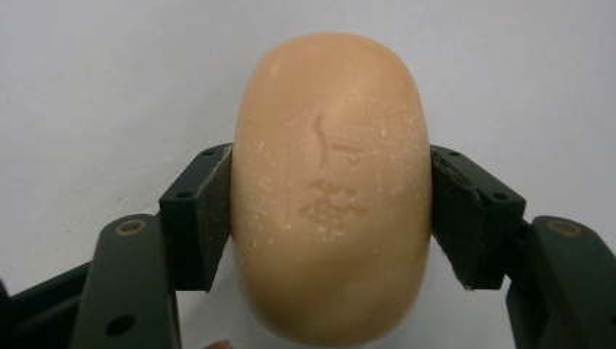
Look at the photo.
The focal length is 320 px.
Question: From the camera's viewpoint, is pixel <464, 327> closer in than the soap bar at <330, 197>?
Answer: no

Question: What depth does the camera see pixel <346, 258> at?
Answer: 3.1 inches

